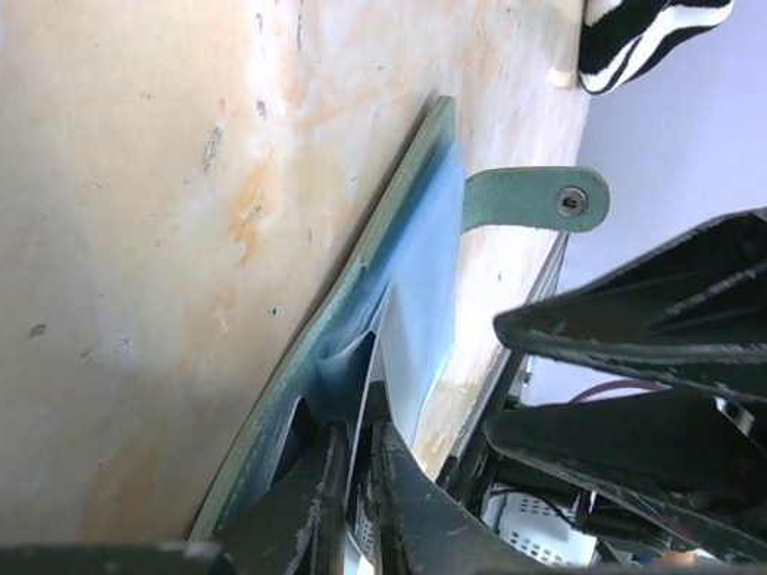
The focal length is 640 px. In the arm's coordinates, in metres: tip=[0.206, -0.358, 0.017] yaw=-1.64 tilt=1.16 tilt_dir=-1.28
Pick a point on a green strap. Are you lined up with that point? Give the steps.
Green strap: at (534, 197)
Going straight down, the gripper lands at: (355, 435)
Offset right in the image ≈ 0.095 m
Offset up in the image ≈ 0.033 m
Image right, in the arm's axes = (cos(yaw), sin(yaw)) = (cos(-1.64), sin(-1.64)) = (-0.069, -0.998)
Image up, in the arm's axes = (-sin(yaw), cos(yaw)) = (0.998, -0.069)
Move = offset right * image right + offset up * image up = 0.095 * (-0.069, -0.998) + 0.033 * (0.998, -0.069) = (0.026, -0.097) m
Goal = tip + move = (0.206, -0.358) + (0.026, -0.097) = (0.232, -0.455) m
Length of the move = sqrt(0.026^2 + (-0.097)^2) = 0.100 m
Lined up (within 0.02 m)? 0.100 >= 0.02, so no
